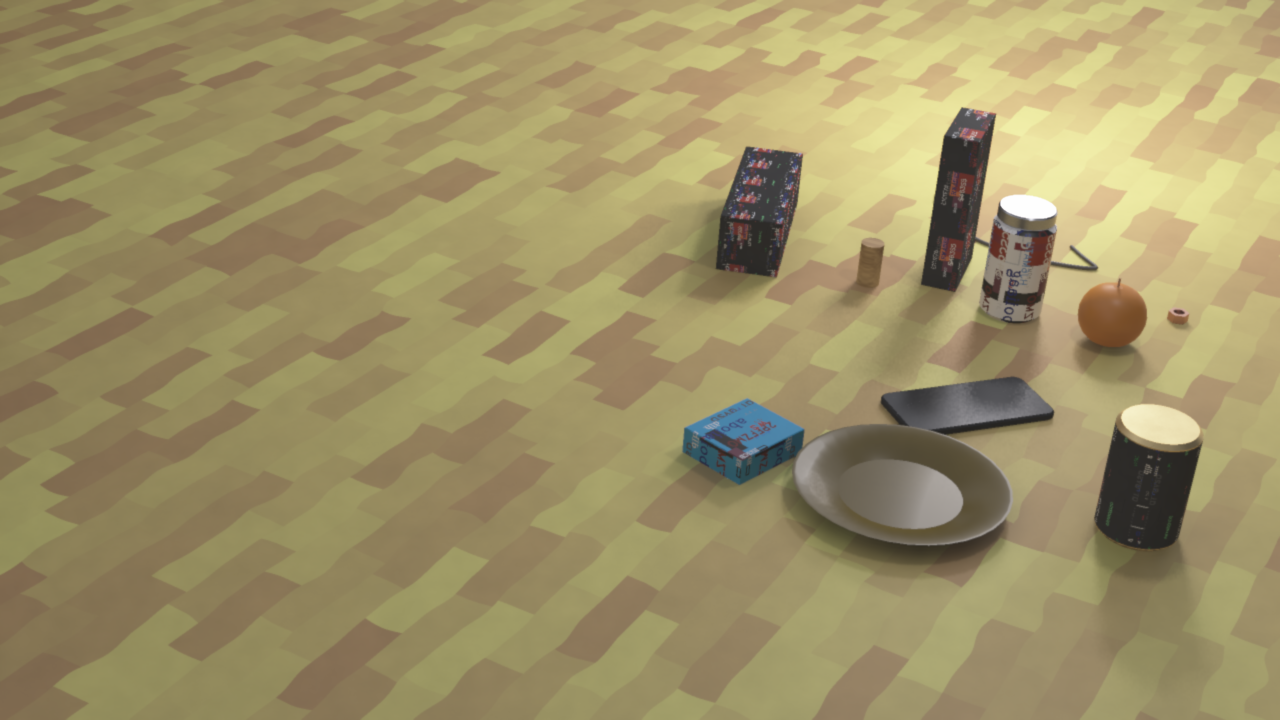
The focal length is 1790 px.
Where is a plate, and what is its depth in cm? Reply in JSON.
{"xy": [902, 484], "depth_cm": 162.5}
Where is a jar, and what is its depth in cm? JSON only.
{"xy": [1018, 259], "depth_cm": 188.4}
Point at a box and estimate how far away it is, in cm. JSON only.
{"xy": [743, 441], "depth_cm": 162.8}
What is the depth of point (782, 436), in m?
1.640
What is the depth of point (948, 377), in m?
1.813
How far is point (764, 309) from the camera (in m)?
1.919
